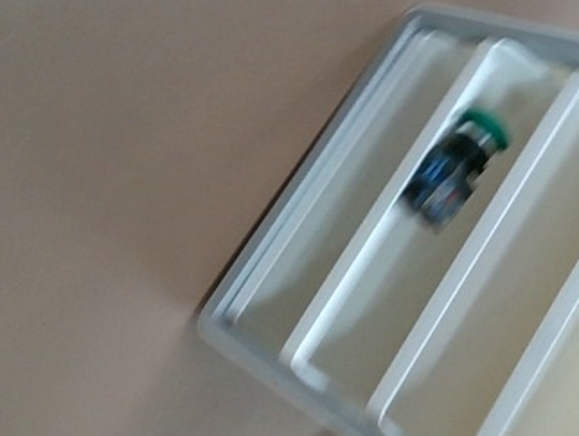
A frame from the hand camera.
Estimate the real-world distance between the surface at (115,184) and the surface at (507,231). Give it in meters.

0.232

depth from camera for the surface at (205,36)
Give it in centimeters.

41.7

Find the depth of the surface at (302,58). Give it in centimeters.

47.1

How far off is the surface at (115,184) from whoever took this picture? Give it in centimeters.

41.4

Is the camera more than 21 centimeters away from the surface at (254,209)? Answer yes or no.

yes

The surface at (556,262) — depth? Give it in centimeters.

38.7

